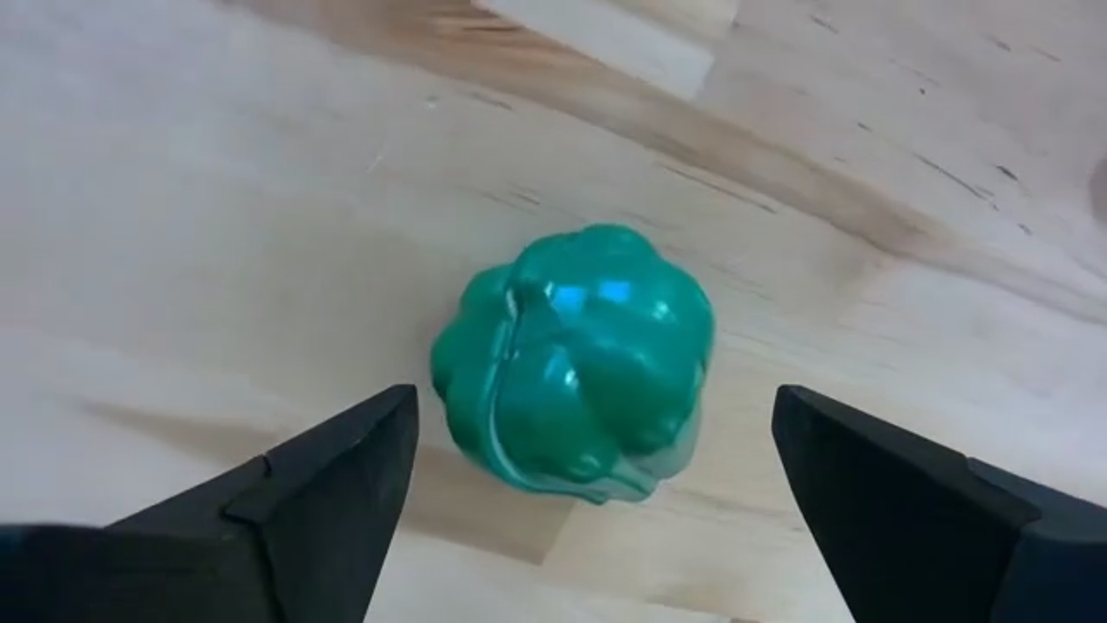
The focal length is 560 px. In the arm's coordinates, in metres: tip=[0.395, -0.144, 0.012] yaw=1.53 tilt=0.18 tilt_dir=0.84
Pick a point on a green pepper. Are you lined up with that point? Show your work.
Green pepper: pixel (575, 362)
Spot straight below the gripper: (609, 414)
Gap right in the picture ≈ -0.009 m
Gap up in the picture ≈ 0.022 m
Picture right, in the arm's axes = (cos(yaw), sin(yaw)) = (cos(1.53), sin(1.53)) = (0.041, 0.999)
Picture up, in the arm's axes = (-sin(yaw), cos(yaw)) = (-0.999, 0.041)
Move = gap right · picture right + gap up · picture up = -0.009 · (0.041, 0.999) + 0.022 · (-0.999, 0.041) = (-0.022, -0.008) m
Target = tip + move = (0.395, -0.144) + (-0.022, -0.008) = (0.373, -0.152) m
Length of the move = √((-0.022)² + (-0.008)²) = 0.023 m
Lined up (within 0.02 m)? 0.023 ≥ 0.02, so no
